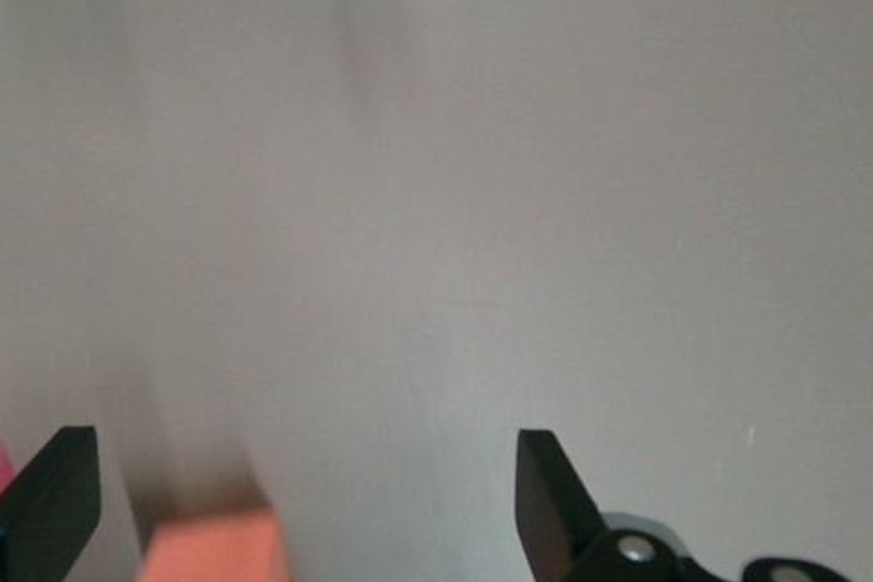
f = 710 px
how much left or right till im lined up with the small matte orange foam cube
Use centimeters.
Maybe 4.9 centimeters left.
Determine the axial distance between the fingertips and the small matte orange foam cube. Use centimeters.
Approx. 12.8 centimeters.
